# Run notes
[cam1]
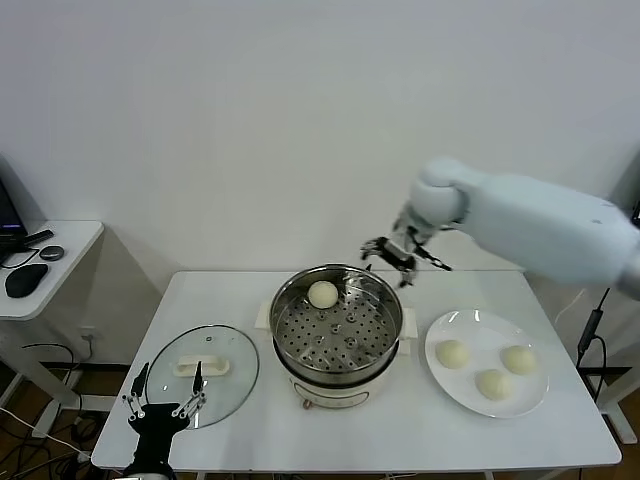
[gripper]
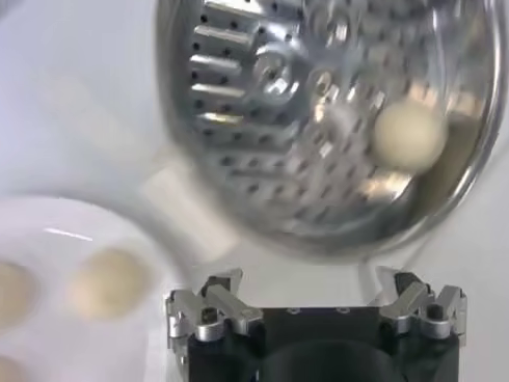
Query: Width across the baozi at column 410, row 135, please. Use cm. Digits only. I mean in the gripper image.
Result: 6.8
